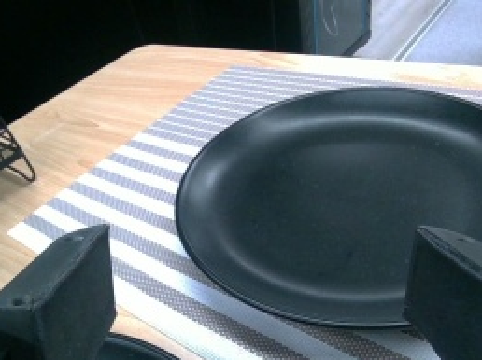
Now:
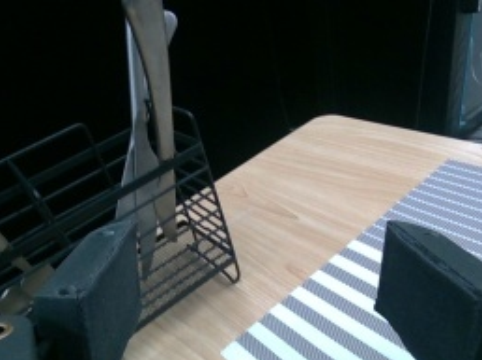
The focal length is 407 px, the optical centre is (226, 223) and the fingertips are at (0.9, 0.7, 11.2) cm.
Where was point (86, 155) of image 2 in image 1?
out of view
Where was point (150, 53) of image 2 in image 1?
out of view
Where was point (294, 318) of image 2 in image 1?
[77, 196]
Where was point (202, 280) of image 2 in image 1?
out of view
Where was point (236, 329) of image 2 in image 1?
[25, 214]
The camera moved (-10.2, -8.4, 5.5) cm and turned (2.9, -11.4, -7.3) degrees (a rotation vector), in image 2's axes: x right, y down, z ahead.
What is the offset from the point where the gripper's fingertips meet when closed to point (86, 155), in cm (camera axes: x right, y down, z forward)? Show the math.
Match in image 1: out of view, so can't triangulate
Depth by eye ≈ 29.5 cm
Right of the camera = (x - centre x) × depth / focal length = (86 - 226) × 29.5 / 407 = -10.1 cm
Down from the camera = (y - centre y) × depth / focal length = (155 - 223) × 29.5 / 407 = -4.9 cm
From the fingertips = (right, down, depth) - fingertips = (-10.1, -4.9, 29.5) - (0.9, 0.7, 11.2) = (-11.0, -5.6, 18.3) cm
Would the fingertips close on that exact spot? no
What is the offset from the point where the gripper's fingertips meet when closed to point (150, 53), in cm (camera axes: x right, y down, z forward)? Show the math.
Match in image 1: out of view, so can't triangulate
Depth by eye ≈ 18.0 cm
Right of the camera = (x - centre x) × depth / focal length = (150 - 226) × 18.0 / 407 = -3.4 cm
Down from the camera = (y - centre y) × depth / focal length = (53 - 223) × 18.0 / 407 = -7.5 cm
From the fingertips = (right, down, depth) - fingertips = (-3.4, -7.5, 18.0) - (0.9, 0.7, 11.2) = (-4.3, -8.2, 6.8) cm
Would the fingertips close on that exact spot? no
